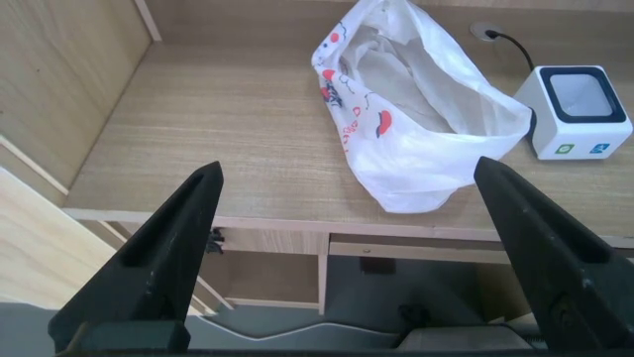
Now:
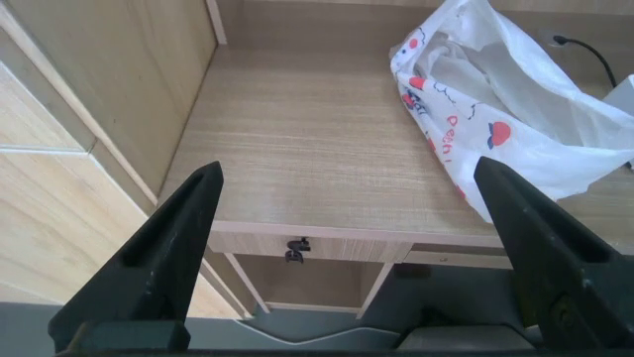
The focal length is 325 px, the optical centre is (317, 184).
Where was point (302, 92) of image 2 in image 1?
[228, 87]
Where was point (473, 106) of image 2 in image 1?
[366, 96]
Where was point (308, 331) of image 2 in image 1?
[271, 327]
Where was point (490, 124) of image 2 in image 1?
[380, 113]
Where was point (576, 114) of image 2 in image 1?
[481, 105]
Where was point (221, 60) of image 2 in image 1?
[153, 57]
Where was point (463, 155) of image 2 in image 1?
[357, 144]
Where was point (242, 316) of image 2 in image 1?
[202, 312]
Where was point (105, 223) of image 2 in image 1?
[20, 215]
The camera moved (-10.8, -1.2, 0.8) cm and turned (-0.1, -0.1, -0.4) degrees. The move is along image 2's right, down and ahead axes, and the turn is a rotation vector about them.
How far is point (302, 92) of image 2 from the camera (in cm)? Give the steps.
Same point in image 1: (228, 87)
Lens distortion: small
Without the rotation = (228, 87) rotated by (0.1, 0.1, 0.4) degrees = (229, 86)
Disparity in x = 229 − 302 = -73 px
Pixels from centre = 229 − 317 = -88 px
Depth = (focal length × move right − pixels from centre × move ahead) / disparity = (325 × (-10.8) − (-88) × 0.8) / (-73) = (-3510 − (-70.4)) / (-73) = -3439.6 / (-73) = 47.1 cm
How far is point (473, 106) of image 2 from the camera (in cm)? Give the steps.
Same point in image 1: (366, 96)
Lens distortion: small
Without the rotation = (366, 96) rotated by (0.1, 0.1, 0.4) degrees = (367, 96)
Disparity in x = 367 − 473 = -106 px
Pixels from centre = 367 − 317 = 50 px
Depth = (focal length × move right − pixels from centre × move ahead) / disparity = (325 × (-10.8) − 50 × 0.8) / (-106) = (-3510 − 40) / (-106) = -3550 / (-106) = 33.5 cm
